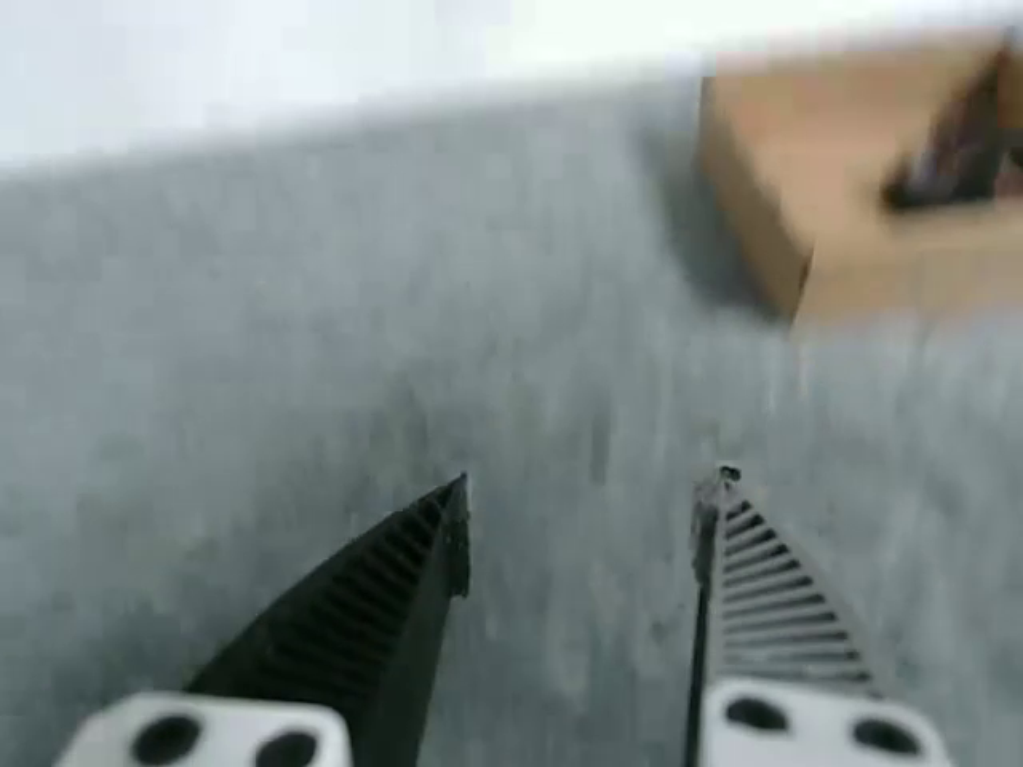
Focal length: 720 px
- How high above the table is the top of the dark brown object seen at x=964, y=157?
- 0.8 inches.
